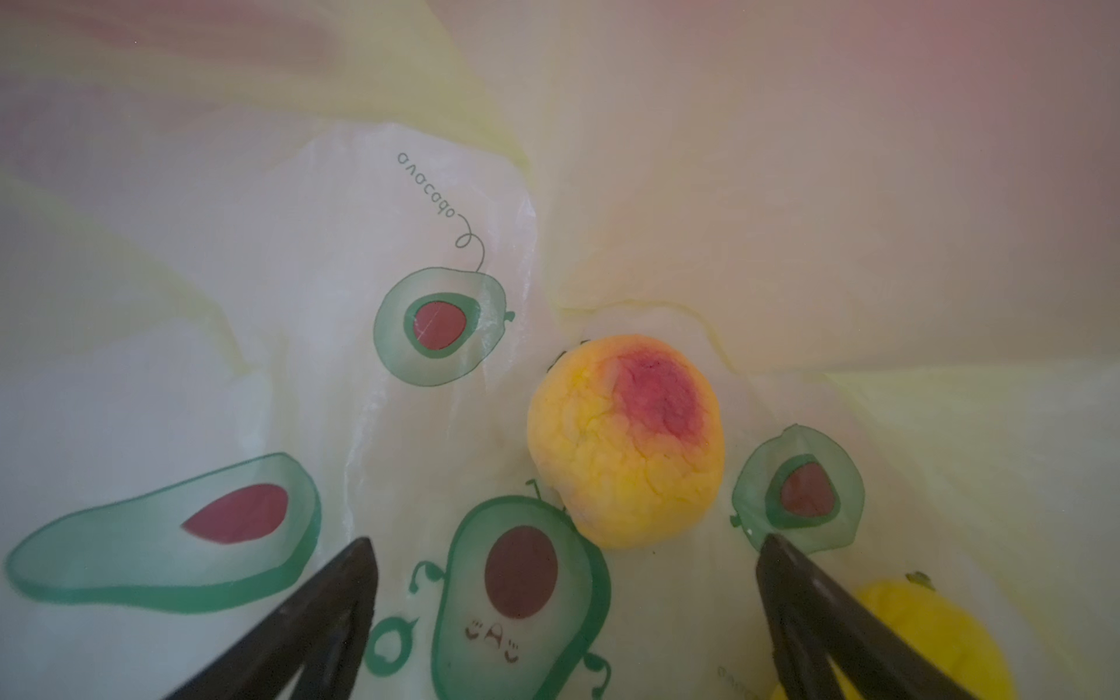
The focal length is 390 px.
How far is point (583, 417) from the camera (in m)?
0.111
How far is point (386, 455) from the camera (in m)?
0.162
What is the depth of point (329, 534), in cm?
14.8
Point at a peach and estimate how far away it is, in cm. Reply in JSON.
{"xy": [623, 442], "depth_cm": 10.6}
